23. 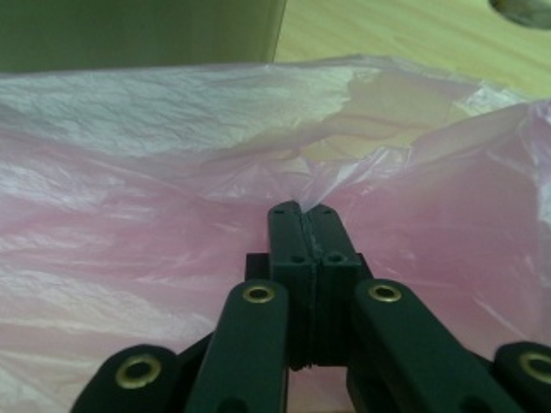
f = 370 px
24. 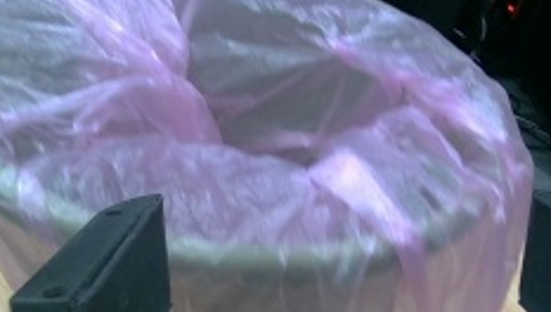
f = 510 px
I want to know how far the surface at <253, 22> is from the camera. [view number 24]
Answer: 24.4 centimeters
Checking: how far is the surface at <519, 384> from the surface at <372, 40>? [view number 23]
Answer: 19.8 centimeters
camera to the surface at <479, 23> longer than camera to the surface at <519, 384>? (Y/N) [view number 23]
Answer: Y
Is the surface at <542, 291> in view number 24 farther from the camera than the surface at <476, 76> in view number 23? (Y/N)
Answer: N
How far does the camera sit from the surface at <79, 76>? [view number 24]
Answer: 18.0 centimeters
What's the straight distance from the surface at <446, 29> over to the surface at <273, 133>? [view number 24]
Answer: 150.6 centimeters
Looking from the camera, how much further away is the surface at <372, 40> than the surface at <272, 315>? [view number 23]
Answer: 14.5 centimeters
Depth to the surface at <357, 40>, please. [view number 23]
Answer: 20.8 centimeters
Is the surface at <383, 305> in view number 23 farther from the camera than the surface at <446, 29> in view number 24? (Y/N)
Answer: N
